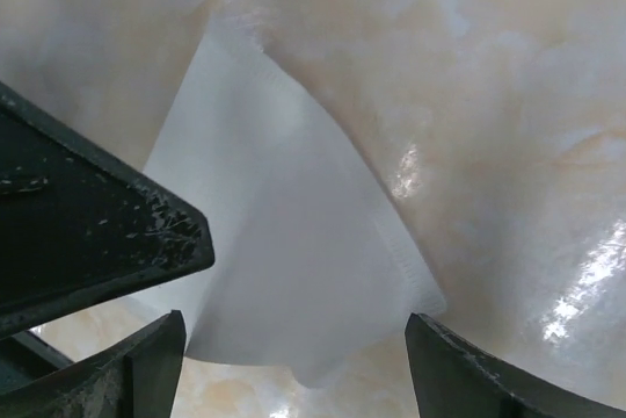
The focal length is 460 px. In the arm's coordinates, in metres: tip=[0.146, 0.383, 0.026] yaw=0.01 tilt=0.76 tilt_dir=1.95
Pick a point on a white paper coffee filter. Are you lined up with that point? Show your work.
White paper coffee filter: pixel (321, 274)
Spot straight below the gripper: (309, 311)
Gap right in the picture ≈ 0.005 m
Gap up in the picture ≈ 0.014 m
Picture right, in the arm's axes = (cos(yaw), sin(yaw)) = (cos(0.01), sin(0.01)) = (1.000, 0.010)
Picture up, in the arm's axes = (-sin(yaw), cos(yaw)) = (-0.010, 1.000)
Move = gap right · picture right + gap up · picture up = 0.005 · (1.000, 0.010) + 0.014 · (-0.010, 1.000) = (0.005, 0.014) m
Target = tip + move = (0.146, 0.383) + (0.005, 0.014) = (0.151, 0.397) m
Distance to move = √(0.005² + 0.014²) = 0.015 m
Lined up (within 0.02 m)? 0.015 < 0.02, so yes
